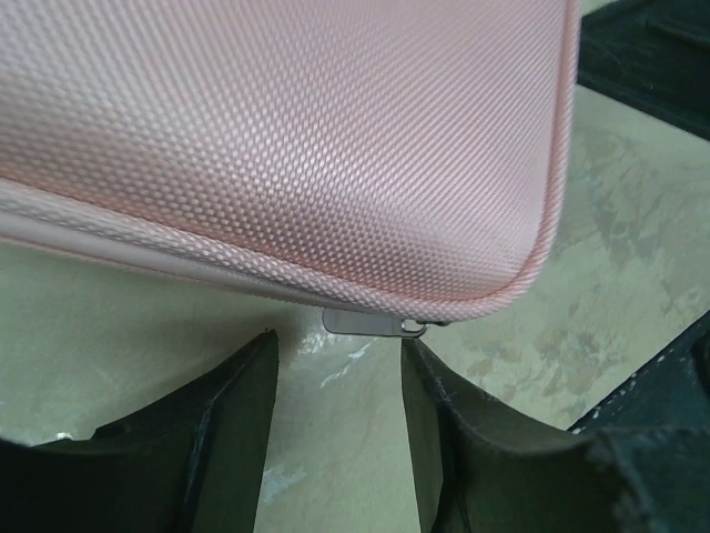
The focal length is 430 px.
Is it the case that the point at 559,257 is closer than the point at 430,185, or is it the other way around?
the point at 430,185

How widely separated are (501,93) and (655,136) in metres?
0.31

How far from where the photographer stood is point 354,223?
8.8 centimetres

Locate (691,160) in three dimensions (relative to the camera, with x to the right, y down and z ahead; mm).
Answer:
(285, -95, 370)

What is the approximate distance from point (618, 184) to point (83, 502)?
35.0 centimetres

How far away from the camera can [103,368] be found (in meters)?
0.14

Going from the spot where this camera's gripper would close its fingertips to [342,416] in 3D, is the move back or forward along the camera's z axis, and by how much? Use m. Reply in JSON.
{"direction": "forward", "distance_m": 0.041}

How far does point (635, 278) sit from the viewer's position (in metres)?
0.32

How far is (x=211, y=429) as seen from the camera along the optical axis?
7.9cm

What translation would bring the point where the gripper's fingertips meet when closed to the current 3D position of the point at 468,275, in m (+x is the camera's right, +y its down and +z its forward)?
(0.033, -0.023, -0.047)

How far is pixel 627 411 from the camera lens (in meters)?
0.29

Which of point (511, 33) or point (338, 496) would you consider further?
point (338, 496)

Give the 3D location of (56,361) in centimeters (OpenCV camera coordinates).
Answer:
(-9.9, 2.9, 13.8)

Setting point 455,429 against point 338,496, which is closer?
point 455,429

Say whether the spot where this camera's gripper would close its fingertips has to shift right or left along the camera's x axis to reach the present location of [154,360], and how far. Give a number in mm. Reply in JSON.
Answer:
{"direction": "left", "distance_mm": 66}

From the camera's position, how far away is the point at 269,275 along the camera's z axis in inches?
3.21

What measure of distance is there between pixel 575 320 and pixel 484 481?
25.5cm

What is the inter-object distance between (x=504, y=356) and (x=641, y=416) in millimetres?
145

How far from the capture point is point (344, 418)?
0.19 m

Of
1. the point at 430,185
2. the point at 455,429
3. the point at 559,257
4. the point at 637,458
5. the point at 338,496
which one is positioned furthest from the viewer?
the point at 559,257

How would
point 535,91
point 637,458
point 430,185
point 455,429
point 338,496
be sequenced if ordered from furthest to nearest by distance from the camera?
point 338,496 > point 535,91 > point 430,185 > point 455,429 > point 637,458

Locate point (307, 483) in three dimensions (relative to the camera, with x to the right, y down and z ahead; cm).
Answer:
(-2.3, 8.9, 17.9)

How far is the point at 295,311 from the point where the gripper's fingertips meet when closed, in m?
0.04

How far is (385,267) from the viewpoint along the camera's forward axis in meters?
0.09

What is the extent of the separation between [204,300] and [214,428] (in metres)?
0.09

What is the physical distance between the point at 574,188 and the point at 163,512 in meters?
0.29

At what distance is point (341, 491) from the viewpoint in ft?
0.61
